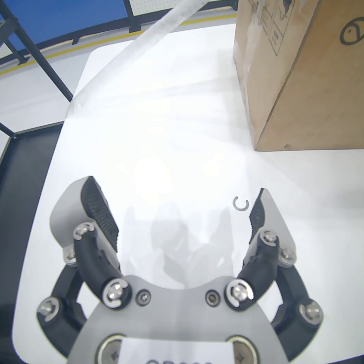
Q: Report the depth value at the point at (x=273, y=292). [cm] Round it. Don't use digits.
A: fifteen centimetres
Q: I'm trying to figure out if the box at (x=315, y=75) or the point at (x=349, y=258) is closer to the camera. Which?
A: the box at (x=315, y=75)
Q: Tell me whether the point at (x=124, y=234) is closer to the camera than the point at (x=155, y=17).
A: yes
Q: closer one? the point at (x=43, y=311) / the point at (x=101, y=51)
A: the point at (x=43, y=311)
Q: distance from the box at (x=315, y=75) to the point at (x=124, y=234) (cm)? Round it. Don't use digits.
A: twenty-four centimetres
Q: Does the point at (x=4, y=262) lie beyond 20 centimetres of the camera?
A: yes
